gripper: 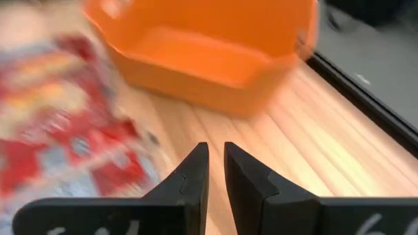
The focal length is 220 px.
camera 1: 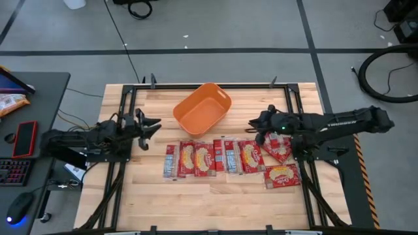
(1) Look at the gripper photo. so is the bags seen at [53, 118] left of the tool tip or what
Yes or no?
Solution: Yes.
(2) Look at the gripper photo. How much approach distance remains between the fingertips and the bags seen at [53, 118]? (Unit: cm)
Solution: 17.8
